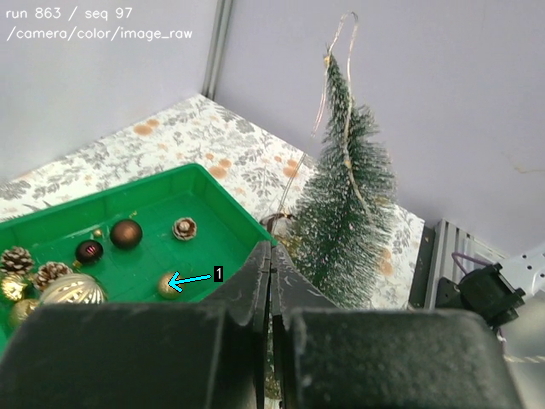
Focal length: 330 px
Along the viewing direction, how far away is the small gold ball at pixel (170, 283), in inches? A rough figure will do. 19in.
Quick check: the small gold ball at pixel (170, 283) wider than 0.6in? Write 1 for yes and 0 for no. 1
